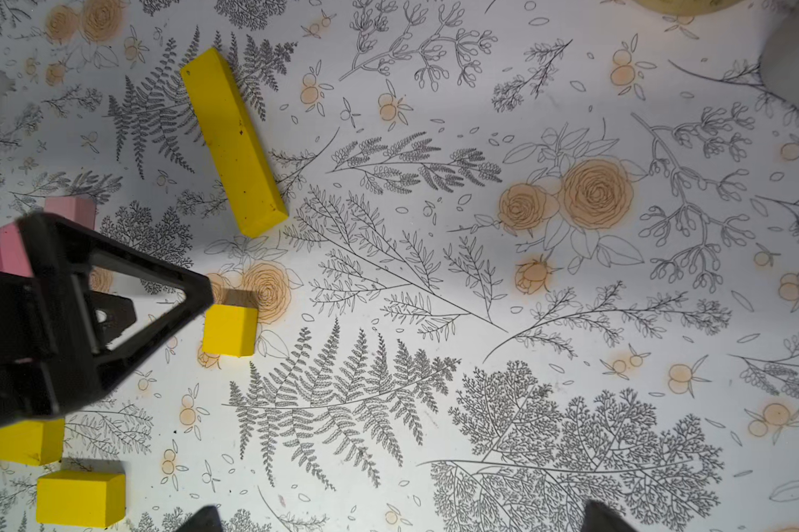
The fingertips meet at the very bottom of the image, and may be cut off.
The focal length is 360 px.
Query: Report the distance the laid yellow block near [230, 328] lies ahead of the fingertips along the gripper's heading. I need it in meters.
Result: About 0.146 meters, forward only.
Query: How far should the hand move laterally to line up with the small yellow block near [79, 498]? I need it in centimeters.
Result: For the small yellow block near [79, 498]: 22.7 centimeters left.
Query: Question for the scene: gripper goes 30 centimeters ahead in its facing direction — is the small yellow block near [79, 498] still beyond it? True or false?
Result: false
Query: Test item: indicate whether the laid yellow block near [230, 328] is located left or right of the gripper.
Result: Left.
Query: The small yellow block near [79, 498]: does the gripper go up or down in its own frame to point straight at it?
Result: To aim directly at the small yellow block near [79, 498], the end effector must shift, in its own frame, down.
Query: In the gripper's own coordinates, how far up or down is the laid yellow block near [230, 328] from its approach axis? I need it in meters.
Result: For the arm to point straight at the laid yellow block near [230, 328], its up/down shift in the gripper frame is 0.023 meters down.
